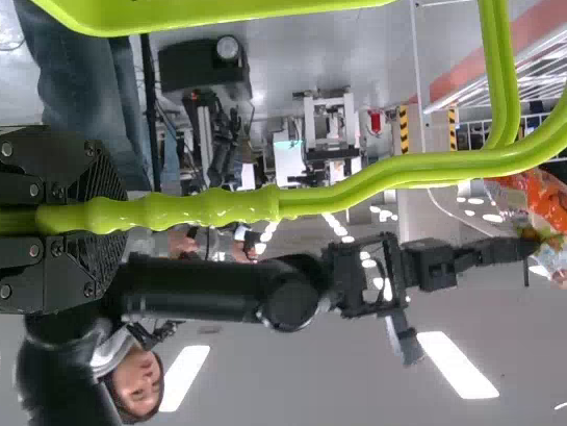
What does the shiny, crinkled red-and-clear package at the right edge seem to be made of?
It seems to be made of thin plastic film.

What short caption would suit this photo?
Black robot arm in a workspace

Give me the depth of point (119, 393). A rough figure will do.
117 centimeters

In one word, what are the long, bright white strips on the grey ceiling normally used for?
Lighting

